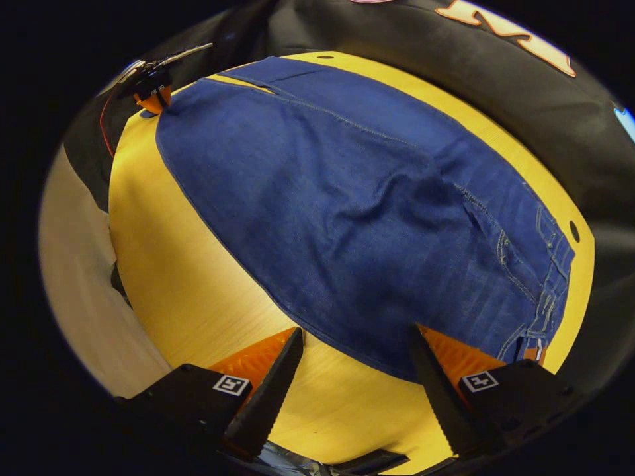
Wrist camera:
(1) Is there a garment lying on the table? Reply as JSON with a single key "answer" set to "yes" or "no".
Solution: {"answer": "yes"}
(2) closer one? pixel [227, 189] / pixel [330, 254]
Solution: pixel [330, 254]
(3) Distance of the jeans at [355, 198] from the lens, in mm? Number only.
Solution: 173
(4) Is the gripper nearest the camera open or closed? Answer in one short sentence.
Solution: The gripper is open.
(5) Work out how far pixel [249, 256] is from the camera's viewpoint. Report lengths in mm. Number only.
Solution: 168
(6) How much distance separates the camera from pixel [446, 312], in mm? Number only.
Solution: 135
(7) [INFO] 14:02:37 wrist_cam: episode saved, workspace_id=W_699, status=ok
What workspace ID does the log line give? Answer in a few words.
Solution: W_699
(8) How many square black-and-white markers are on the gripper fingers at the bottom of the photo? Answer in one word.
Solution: Two
